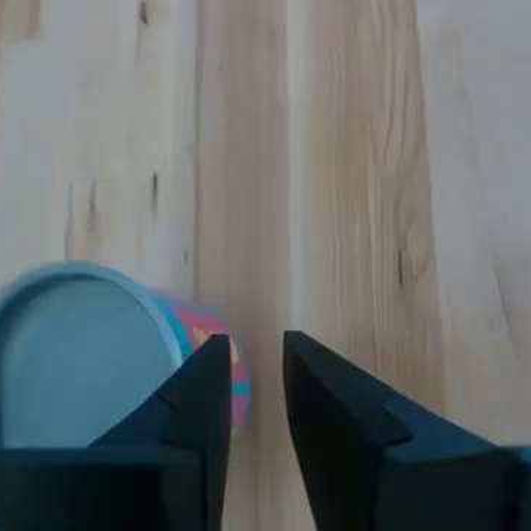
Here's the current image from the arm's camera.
How far would my fingertips travel in a straight line to get to the can? Round it. Tell me briefly.
Answer:
Something like 2 inches.
